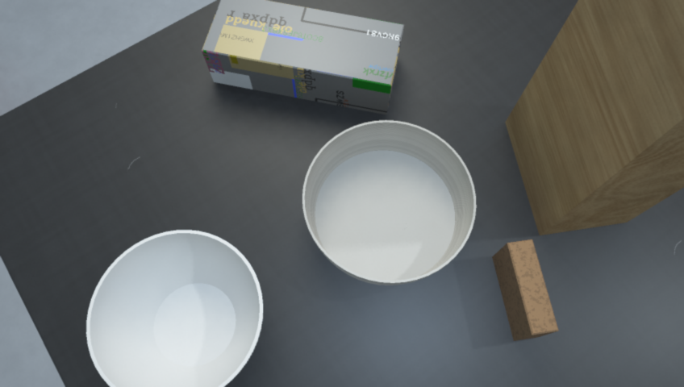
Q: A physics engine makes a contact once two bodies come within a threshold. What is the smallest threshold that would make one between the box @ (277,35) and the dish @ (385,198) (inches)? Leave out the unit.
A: 1.0
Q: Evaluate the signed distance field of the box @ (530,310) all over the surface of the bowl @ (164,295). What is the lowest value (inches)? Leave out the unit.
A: 5.8
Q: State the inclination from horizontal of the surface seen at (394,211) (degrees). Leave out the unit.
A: 0
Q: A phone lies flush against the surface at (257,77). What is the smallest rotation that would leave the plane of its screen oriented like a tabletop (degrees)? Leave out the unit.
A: 90
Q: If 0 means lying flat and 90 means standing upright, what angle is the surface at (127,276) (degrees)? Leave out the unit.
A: 68
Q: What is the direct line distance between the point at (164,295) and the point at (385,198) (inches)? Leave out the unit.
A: 6.1
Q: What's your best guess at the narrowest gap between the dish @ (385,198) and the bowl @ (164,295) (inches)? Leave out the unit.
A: 1.6
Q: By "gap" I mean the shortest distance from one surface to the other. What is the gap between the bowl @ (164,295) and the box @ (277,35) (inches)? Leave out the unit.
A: 4.9
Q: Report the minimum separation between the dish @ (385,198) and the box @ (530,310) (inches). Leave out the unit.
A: 0.9
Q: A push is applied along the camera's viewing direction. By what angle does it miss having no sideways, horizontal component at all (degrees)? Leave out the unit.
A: 21
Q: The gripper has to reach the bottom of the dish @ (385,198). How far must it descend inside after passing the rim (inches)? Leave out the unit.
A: 1.2
